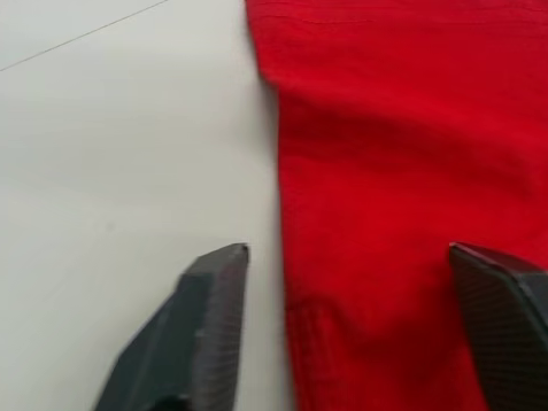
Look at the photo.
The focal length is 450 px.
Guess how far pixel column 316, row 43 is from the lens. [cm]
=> 12.7 centimetres.
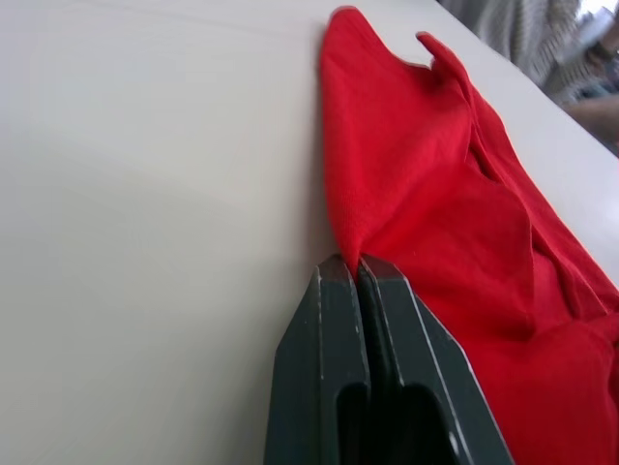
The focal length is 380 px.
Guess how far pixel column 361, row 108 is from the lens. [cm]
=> 16.7 centimetres.
